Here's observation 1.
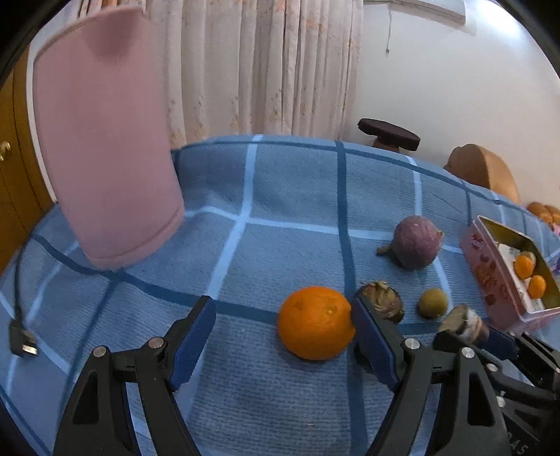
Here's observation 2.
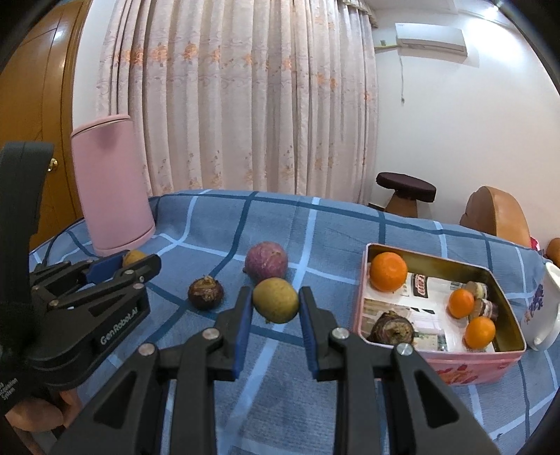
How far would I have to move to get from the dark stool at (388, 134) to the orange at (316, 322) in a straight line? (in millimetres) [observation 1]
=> That's roughly 1986 mm.
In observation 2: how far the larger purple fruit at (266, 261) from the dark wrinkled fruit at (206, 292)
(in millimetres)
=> I'd say 71 mm.
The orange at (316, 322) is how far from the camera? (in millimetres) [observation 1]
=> Somewhere near 107 mm.
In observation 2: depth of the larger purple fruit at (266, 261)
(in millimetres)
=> 225 mm, roughly.
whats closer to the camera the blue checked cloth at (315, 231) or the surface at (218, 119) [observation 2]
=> Closer: the blue checked cloth at (315, 231)
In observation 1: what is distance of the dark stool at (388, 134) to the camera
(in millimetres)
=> Looks like 1564 mm.
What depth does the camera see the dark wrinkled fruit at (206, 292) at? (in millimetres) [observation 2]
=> 208 mm from the camera.
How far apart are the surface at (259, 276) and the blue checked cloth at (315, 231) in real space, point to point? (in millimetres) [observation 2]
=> My estimate is 115 mm.
